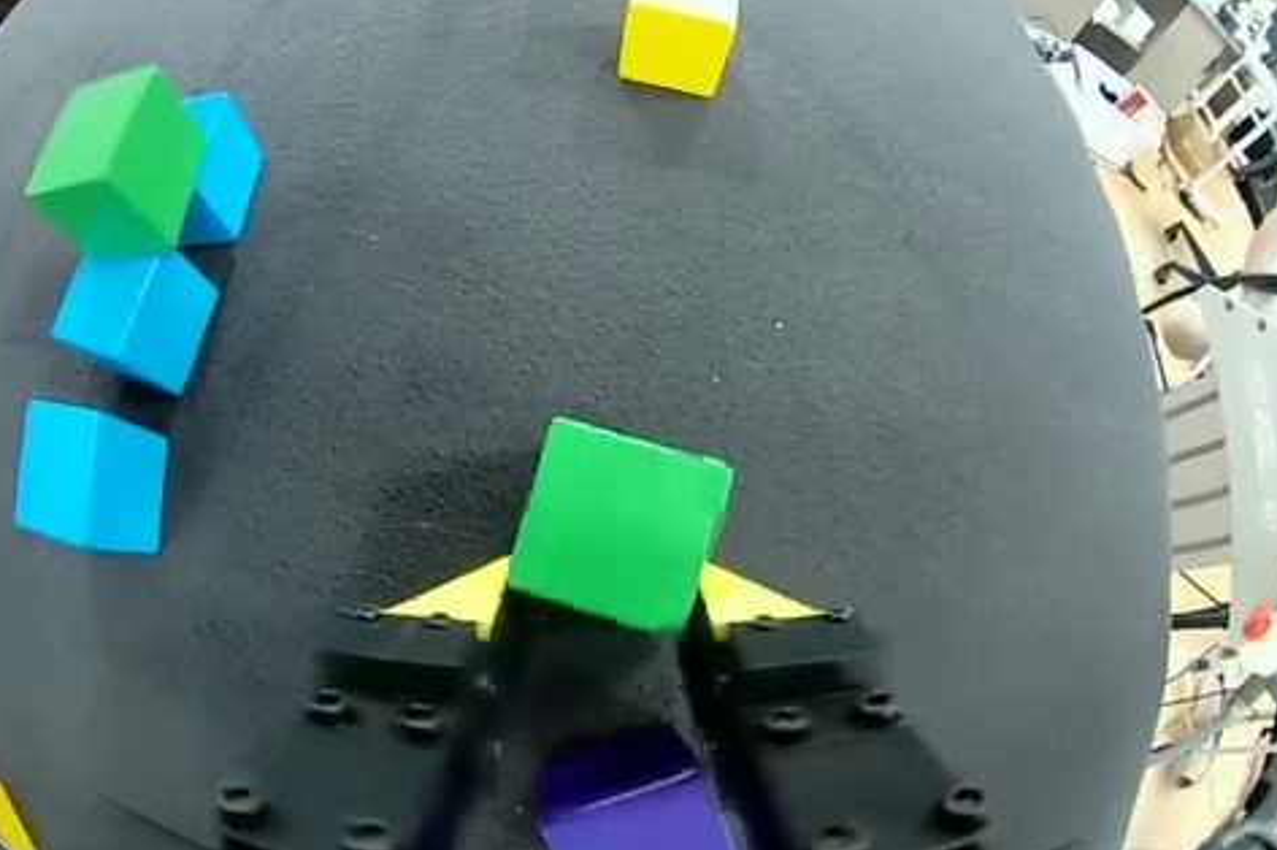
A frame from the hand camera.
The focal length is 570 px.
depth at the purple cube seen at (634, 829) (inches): 2.8
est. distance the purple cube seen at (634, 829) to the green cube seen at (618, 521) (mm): 57
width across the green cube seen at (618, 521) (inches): 1.2
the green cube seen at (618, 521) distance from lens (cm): 8.9
